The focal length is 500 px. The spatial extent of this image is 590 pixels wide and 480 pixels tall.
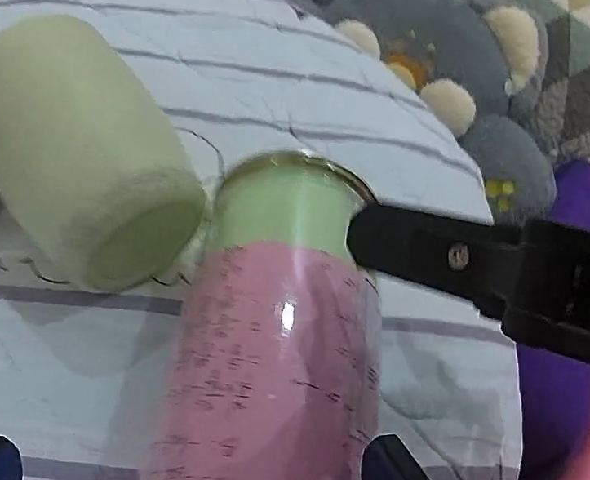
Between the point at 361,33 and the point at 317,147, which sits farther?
the point at 361,33

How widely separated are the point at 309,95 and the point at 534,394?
0.334 meters

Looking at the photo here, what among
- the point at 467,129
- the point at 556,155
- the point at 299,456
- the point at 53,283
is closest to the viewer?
the point at 299,456

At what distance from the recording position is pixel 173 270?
207mm

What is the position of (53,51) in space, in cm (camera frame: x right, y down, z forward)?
(-9.0, -7.7, 17.1)

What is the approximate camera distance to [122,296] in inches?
7.52

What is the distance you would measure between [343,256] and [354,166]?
13.7 centimetres

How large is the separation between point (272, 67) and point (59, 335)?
0.755ft

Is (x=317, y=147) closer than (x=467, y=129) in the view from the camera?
Yes

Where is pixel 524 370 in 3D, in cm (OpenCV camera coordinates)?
(22.4, 11.4, 43.5)

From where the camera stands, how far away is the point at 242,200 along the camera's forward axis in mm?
168

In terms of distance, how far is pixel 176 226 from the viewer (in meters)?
0.180

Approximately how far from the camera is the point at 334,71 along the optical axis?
34.6cm

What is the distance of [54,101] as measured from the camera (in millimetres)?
162

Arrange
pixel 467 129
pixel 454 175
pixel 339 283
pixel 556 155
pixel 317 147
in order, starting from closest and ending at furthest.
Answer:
1. pixel 339 283
2. pixel 317 147
3. pixel 454 175
4. pixel 467 129
5. pixel 556 155

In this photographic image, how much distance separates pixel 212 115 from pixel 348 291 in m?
0.165

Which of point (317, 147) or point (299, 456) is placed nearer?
point (299, 456)

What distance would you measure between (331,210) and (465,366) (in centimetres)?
11.2

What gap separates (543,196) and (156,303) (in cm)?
63.8

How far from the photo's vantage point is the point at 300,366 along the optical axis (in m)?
0.128

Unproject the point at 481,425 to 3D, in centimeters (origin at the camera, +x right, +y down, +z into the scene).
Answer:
(8.8, 8.0, 20.7)

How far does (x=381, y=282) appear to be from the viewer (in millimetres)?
236

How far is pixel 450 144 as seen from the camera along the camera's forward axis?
0.339 meters
